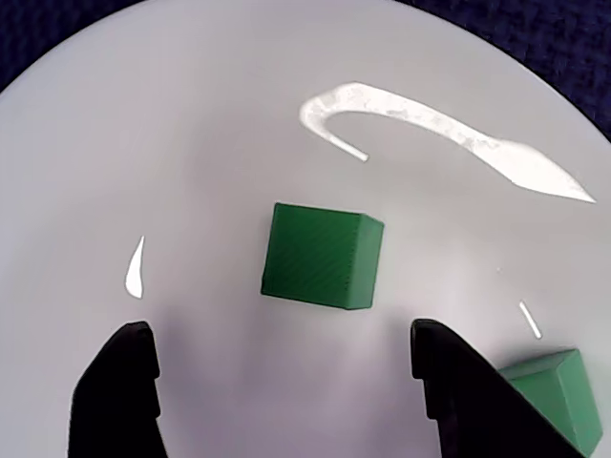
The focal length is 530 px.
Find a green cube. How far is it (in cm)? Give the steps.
Pixel: (323, 252)
Opposite edges: (269, 248), (377, 265)
Size in the image = sqrt((377 - 269)^2 + (265 - 248)^2) = 109 px
Real size: about 2.6 cm
Depth = focal length * real size / size in the image = 530 * 2.6 / 109 = 12.6 cm
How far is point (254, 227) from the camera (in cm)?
13.6
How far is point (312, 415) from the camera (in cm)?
12.4
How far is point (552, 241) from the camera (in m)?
0.115
